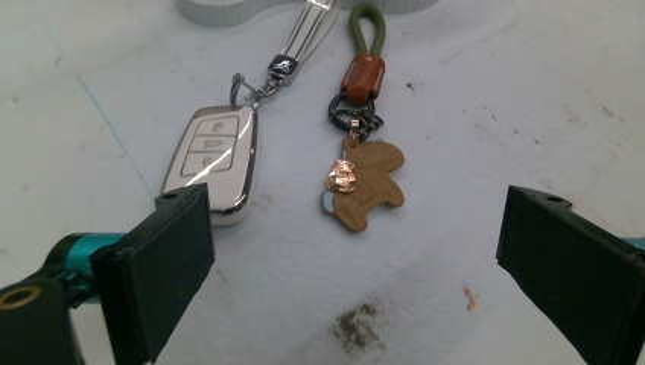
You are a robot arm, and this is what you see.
<question>the depth at the silver car key fob at [212, 163], in inches? Round it. Spell it out.</question>
<answer>six inches</answer>
<question>Report the point-to-point distance between pixel [291, 320] and the brown bear charm at [364, 186]. (in inches) Round it. Spell it out.</question>
<answer>three inches</answer>
<question>So how far away from us is the brown bear charm at [364, 186] in this picture, in inches? Round it. Spell it out.</question>
<answer>seven inches</answer>
<question>Is it pixel [607, 125] or pixel [394, 193] that's farther from the camera?</question>
<answer>pixel [607, 125]</answer>
<question>What is the distance between the camera and pixel [184, 288], in inches? Round it. Spell it out.</question>
<answer>three inches</answer>
<question>Along the optical axis, what's the offset from pixel [146, 289] to pixel [288, 262], in inches? Round it. Spell it out.</question>
<answer>three inches</answer>
<question>Could you check which is nearer to the camera, pixel [262, 181] or pixel [291, 320]?</question>
<answer>pixel [291, 320]</answer>
<question>Could you work out the distance between pixel [146, 289] and the silver car key fob at [212, 163], in inches? Round it. Spell it out.</question>
<answer>four inches</answer>
